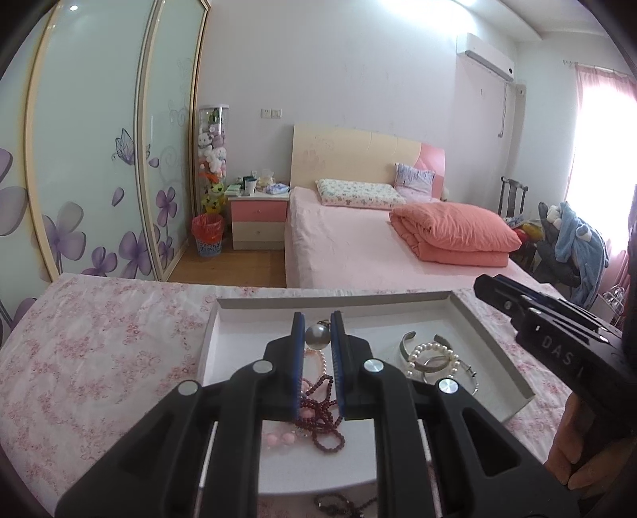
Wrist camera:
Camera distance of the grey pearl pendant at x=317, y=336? 0.4 feet
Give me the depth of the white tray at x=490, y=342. 0.8 feet
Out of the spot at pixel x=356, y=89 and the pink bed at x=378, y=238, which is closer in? The pink bed at x=378, y=238
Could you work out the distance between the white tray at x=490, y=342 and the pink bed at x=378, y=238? 3.6 feet
